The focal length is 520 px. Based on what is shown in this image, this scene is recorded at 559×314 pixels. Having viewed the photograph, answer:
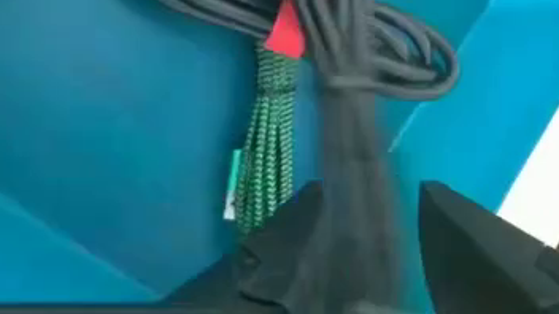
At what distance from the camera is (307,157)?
21.7cm

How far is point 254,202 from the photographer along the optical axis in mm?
205

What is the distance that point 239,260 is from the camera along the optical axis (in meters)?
0.07

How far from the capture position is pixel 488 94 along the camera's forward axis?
0.784 feet

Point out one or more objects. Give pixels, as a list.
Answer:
- blurred black cord (339,92)
- green cord (269,124)
- red tie (286,32)

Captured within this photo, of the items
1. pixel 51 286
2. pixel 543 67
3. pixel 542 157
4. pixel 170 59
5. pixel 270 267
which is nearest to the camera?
pixel 270 267

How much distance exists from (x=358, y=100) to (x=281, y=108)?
0.199 ft

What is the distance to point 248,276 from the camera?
0.220 feet

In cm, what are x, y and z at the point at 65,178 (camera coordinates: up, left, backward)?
(-0.7, 7.1, -18.0)

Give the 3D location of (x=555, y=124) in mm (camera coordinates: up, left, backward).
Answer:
(22, -190, -339)

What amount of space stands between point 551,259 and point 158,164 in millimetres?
152

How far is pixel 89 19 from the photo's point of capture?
6.76 inches

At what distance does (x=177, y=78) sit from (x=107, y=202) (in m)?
0.05

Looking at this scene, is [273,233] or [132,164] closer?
[273,233]

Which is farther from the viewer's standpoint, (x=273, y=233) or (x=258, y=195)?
(x=258, y=195)

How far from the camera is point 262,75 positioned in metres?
0.20

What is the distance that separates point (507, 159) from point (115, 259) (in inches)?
6.31

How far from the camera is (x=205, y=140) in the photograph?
0.20 meters
